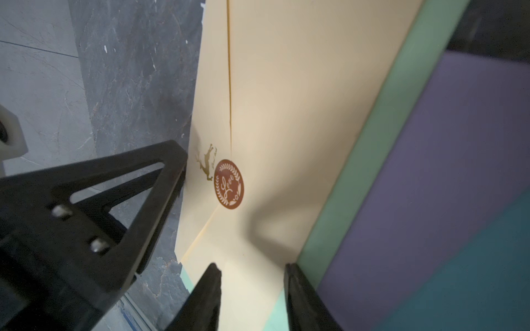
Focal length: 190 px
Sideways move to line up with the cream envelope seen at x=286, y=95, please.

right 1.4 centimetres

Give the along-axis distance from the fingertip plane to the cream envelope.

3.1 centimetres

Gripper frame: the cream envelope's up/down offset from the tool axis?

up 7.6 centimetres

